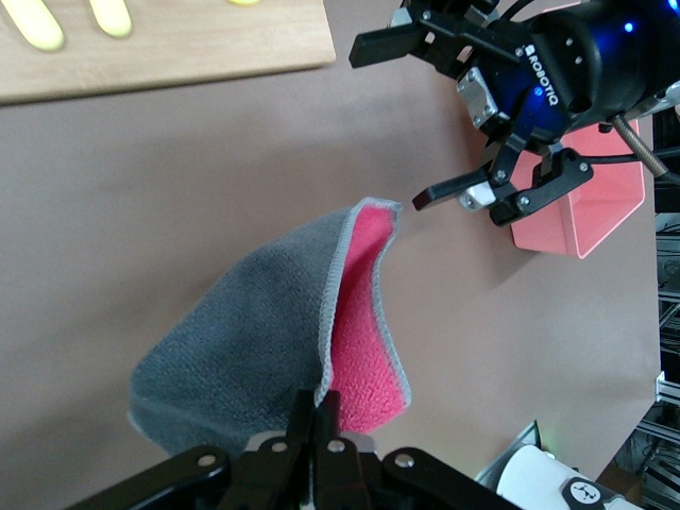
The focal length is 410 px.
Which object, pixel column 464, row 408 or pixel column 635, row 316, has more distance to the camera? pixel column 635, row 316
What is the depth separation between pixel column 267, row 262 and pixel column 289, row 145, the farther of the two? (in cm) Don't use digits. twenty-two centimetres
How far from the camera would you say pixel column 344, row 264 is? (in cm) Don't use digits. eighteen centimetres
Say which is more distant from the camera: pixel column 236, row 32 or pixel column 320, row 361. pixel column 236, row 32
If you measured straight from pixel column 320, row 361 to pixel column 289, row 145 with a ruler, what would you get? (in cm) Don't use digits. twenty-nine centimetres
